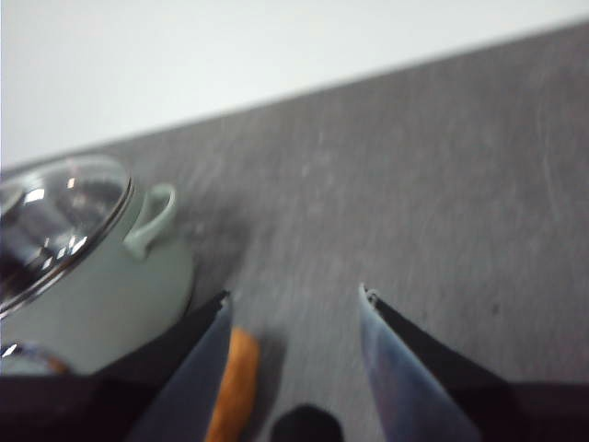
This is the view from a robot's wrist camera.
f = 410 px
Operator: What's the distance to the spot at <408, 361> from the camera position?
Robot: Around 0.092 meters.
Operator: Kindly provide the distance between the spot at <502, 34> and the spot at <449, 175>.
Robot: Approximately 0.359 meters.
Operator: the spot at <449, 175> or the spot at <421, 346> nearer to camera
Robot: The spot at <421, 346>.
Operator: the spot at <17, 75> vs the spot at <279, 412>, which is further away
Robot: Looks like the spot at <17, 75>.
Operator: Camera distance of the spot at <502, 34>?
Robot: Around 0.669 meters.
